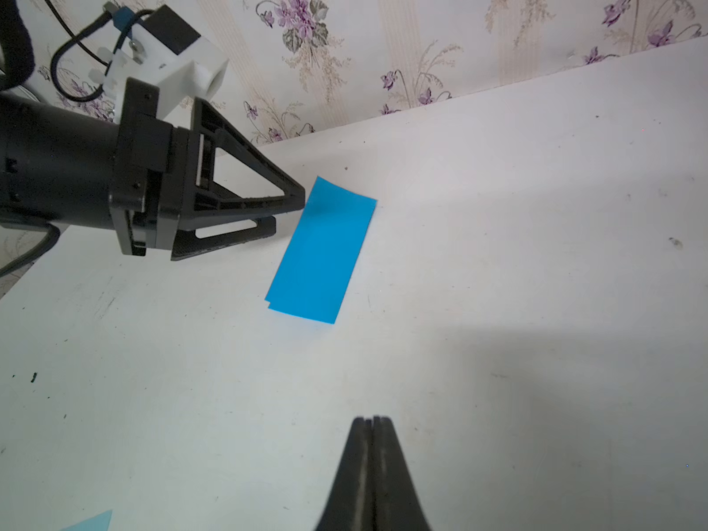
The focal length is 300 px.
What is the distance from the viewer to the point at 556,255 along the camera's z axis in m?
0.189

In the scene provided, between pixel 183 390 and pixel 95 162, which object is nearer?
pixel 95 162

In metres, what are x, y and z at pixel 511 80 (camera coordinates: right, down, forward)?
(0.196, -0.213, 0.360)

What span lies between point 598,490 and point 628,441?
25 millimetres

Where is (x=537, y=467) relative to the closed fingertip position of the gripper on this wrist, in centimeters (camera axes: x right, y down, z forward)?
(8.1, 3.8, 4.0)

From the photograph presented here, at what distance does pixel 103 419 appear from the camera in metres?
0.257

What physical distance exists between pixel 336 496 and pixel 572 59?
450 millimetres

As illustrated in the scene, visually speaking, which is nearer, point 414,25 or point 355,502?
point 355,502

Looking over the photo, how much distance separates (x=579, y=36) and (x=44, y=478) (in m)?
0.634

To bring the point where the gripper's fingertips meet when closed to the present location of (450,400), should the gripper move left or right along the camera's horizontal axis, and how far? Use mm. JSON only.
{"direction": "right", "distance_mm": 50}

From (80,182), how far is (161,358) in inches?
6.46

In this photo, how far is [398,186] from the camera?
28.5 cm

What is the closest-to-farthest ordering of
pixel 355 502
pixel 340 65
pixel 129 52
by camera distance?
pixel 355 502 → pixel 129 52 → pixel 340 65

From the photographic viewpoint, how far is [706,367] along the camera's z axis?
0.432 ft

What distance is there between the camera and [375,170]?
0.314 meters

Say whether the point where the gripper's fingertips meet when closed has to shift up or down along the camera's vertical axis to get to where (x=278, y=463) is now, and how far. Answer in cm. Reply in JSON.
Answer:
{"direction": "down", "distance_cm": 6.1}

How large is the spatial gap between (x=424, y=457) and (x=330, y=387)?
2.72 inches

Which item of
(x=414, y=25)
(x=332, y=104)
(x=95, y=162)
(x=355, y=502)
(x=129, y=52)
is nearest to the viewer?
(x=355, y=502)

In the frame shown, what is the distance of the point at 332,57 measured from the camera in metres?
0.379

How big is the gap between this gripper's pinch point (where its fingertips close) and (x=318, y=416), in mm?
105

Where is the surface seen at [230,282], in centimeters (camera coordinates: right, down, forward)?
(-12.0, 1.6, 29.7)

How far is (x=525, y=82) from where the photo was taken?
12.19 inches

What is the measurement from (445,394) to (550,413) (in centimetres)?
5.1

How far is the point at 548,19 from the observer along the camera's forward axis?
0.314 metres

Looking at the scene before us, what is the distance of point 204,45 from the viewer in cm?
21.4

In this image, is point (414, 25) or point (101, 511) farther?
point (414, 25)

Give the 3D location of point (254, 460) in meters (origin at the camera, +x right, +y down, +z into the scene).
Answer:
(-0.062, 0.113, 0.189)
